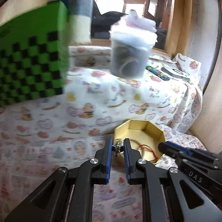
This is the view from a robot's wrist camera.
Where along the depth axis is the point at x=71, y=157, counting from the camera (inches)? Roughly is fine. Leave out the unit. 8
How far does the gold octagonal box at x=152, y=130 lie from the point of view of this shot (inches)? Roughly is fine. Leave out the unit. 10
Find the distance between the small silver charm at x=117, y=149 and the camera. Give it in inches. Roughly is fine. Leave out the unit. 5
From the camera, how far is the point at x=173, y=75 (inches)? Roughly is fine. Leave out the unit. 10
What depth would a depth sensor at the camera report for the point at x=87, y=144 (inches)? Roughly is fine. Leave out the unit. 9
